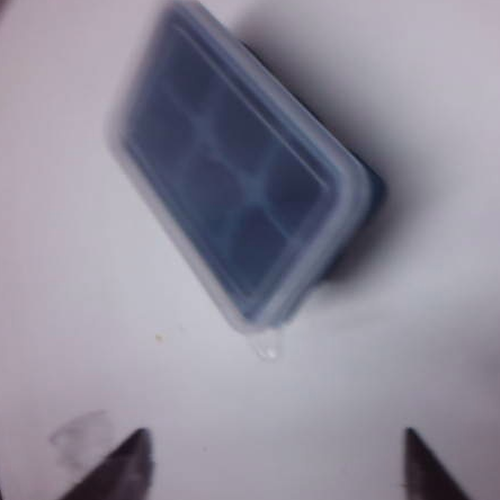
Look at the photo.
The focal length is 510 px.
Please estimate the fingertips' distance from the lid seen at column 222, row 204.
94 mm

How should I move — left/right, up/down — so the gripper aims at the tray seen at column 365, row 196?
19 mm to the right and 17 mm up

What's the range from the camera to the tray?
142 mm

